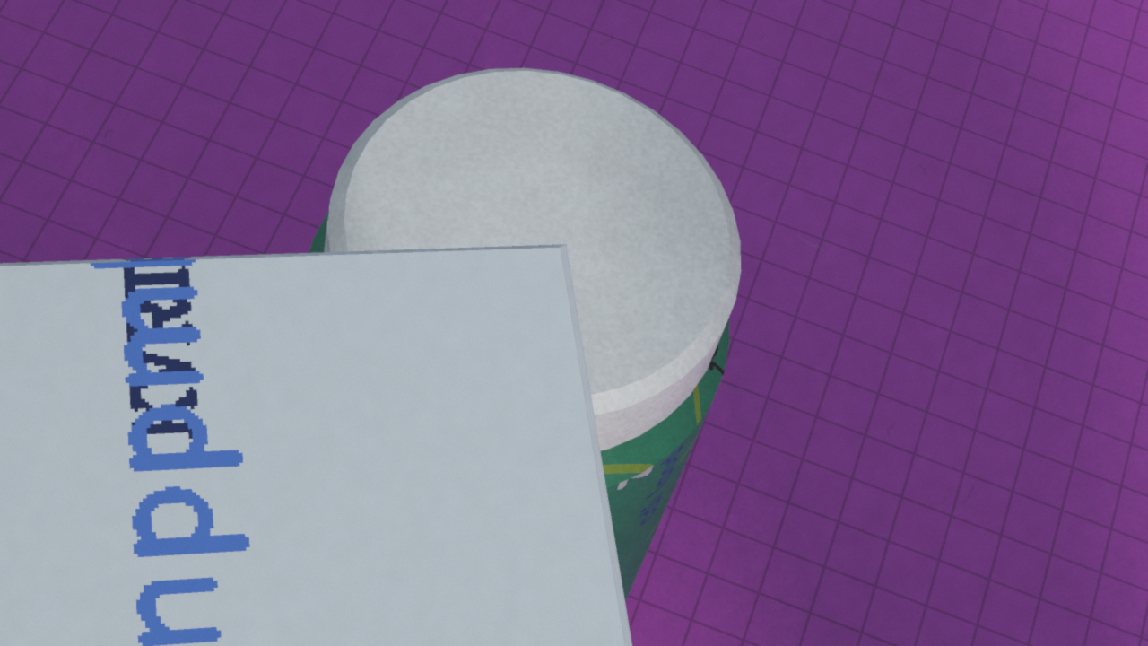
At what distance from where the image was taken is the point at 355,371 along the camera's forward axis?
18.4cm

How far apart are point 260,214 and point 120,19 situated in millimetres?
55

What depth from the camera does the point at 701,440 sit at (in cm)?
43.6

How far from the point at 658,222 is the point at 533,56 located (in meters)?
0.180

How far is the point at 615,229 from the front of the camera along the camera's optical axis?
30.2 centimetres

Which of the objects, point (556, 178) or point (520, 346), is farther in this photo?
point (556, 178)

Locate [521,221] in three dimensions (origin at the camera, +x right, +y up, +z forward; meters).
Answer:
(-0.007, 0.013, 0.300)

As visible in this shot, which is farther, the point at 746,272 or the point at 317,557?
the point at 746,272

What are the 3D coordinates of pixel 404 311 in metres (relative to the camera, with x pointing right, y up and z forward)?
(-0.014, 0.001, 0.188)

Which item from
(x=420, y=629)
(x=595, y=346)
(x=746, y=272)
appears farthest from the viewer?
(x=746, y=272)

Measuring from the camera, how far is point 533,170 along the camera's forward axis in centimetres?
30.5

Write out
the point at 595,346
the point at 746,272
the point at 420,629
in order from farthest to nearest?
the point at 746,272
the point at 595,346
the point at 420,629

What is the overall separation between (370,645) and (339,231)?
129mm

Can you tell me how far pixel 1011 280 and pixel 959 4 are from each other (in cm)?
7.2

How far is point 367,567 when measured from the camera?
176mm

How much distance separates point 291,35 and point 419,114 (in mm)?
170

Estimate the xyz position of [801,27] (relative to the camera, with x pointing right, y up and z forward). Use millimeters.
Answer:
(49, 64, 493)

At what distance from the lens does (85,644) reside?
0.554 ft

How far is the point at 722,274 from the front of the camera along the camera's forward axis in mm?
301

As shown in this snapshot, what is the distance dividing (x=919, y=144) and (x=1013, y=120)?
0.076ft

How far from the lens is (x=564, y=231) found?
0.986 ft

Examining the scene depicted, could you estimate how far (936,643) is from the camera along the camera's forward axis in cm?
42.2

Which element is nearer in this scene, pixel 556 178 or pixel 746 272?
pixel 556 178
